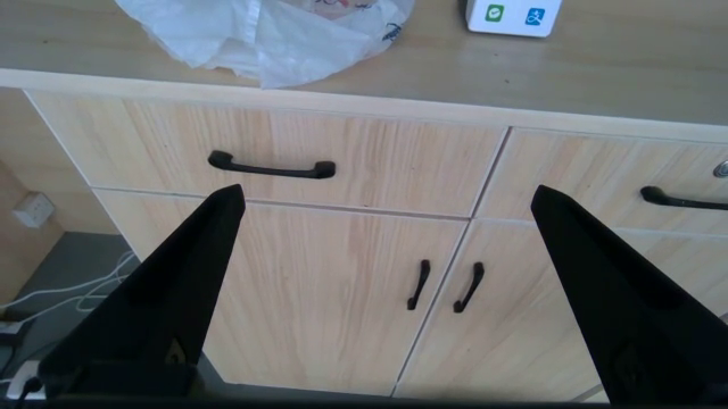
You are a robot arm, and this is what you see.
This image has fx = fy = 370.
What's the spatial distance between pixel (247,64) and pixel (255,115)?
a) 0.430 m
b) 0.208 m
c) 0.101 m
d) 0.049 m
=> d) 0.049 m
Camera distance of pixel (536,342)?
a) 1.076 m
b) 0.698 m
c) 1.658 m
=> b) 0.698 m
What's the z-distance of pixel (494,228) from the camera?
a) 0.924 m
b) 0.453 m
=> b) 0.453 m
